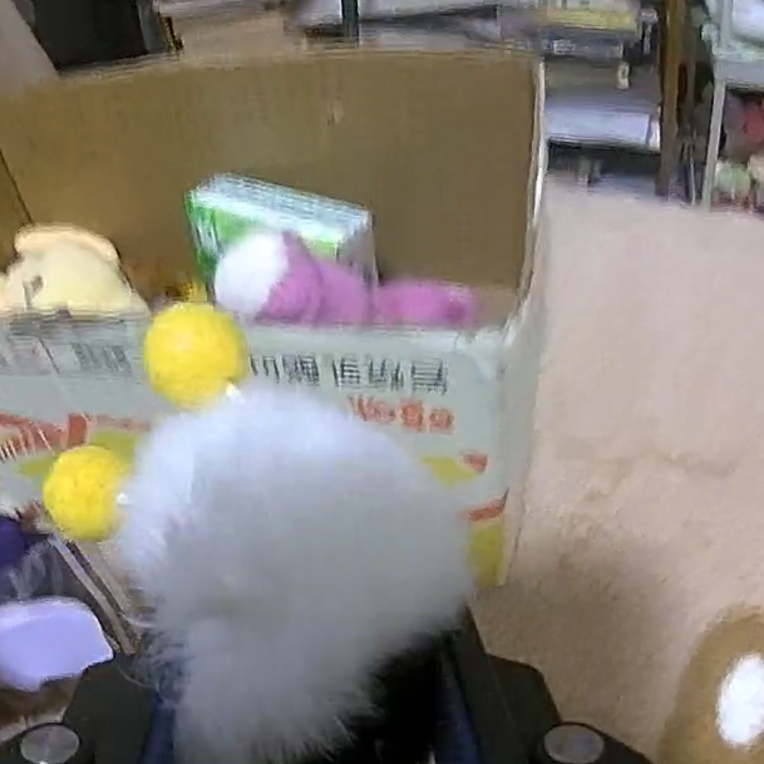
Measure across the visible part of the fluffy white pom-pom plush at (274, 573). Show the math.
Physical size ≈ 4.1 cm
Edges: (149, 614), (461, 514)
Apparent size = √((461 − 149)² + (614 − 514)²) = 328 px
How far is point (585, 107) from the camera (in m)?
0.920
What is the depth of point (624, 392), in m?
0.278
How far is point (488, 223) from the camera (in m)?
0.295
